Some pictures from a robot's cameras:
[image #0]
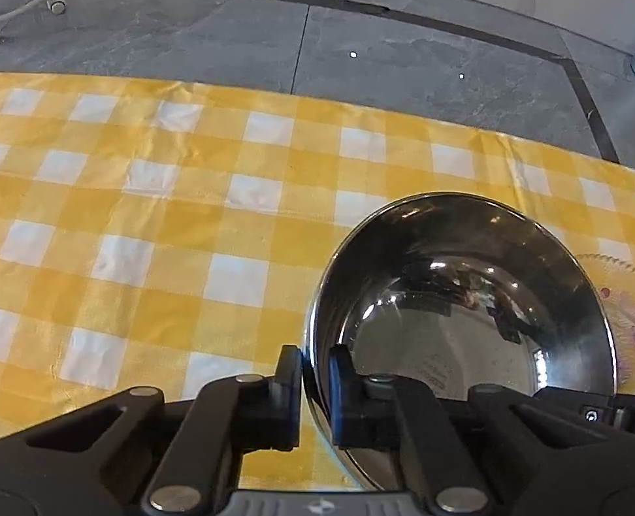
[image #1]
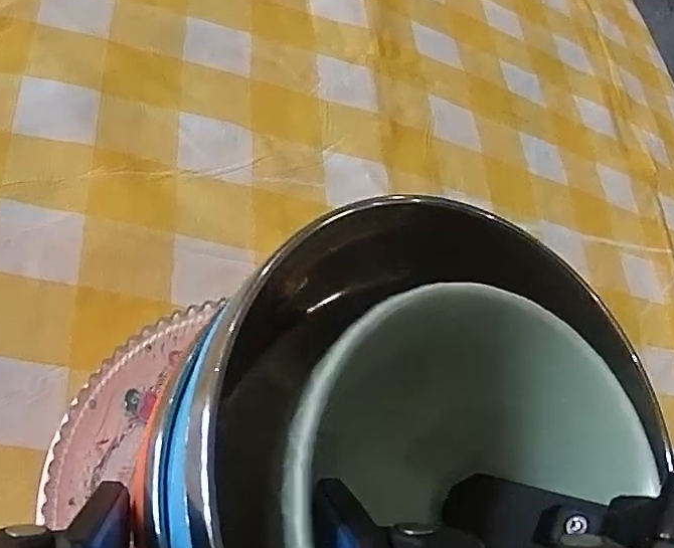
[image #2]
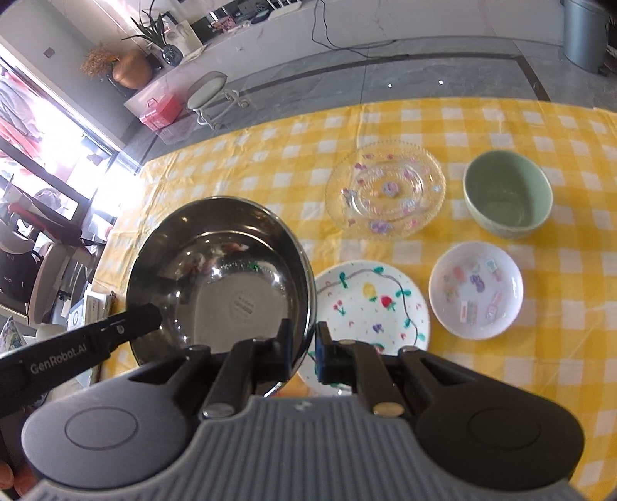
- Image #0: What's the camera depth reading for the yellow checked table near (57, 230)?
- 10.0 inches
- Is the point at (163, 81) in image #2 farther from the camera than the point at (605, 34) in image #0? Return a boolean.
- true
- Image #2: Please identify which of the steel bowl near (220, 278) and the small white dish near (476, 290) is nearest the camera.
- the steel bowl
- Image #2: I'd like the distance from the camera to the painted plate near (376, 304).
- 11.4 inches
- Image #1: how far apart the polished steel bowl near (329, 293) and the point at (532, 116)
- 12.5 inches
